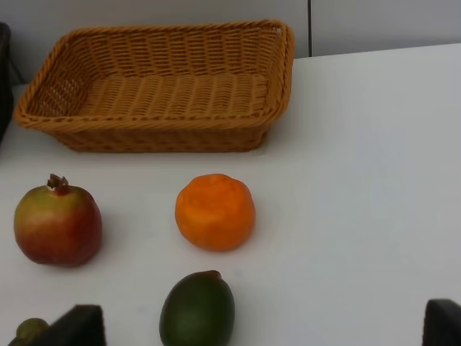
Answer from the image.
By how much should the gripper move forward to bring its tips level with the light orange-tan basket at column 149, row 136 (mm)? The forward offset of the light orange-tan basket at column 149, row 136 from the gripper's fingertips along the approach axis is 420 mm.
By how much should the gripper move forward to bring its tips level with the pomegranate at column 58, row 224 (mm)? The forward offset of the pomegranate at column 58, row 224 from the gripper's fingertips along the approach axis is 286 mm.
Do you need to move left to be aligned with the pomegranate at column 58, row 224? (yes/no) yes
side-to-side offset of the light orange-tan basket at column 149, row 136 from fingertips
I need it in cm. Seen from the wrist camera, the light orange-tan basket at column 149, row 136 is offset from the fingertips by 10.8 cm to the left.
